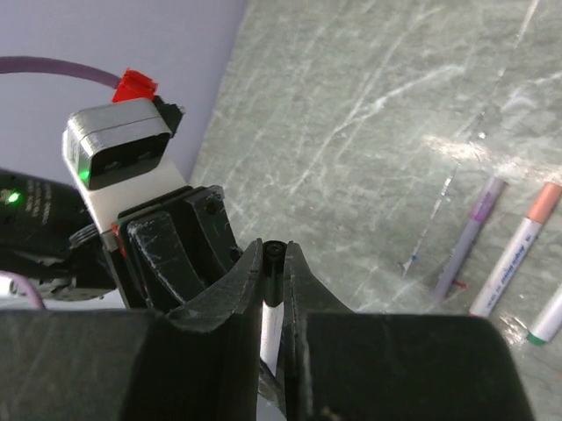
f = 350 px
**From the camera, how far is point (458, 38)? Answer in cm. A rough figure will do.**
Approximately 33 centimetres.

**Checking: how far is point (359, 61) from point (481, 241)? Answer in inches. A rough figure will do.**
approx 10 inches

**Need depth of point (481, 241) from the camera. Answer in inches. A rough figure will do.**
It's roughly 11 inches from the lens.

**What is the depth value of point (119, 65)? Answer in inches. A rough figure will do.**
Depth: 23 inches.

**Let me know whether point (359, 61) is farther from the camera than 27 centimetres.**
yes

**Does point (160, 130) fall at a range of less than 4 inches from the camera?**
no

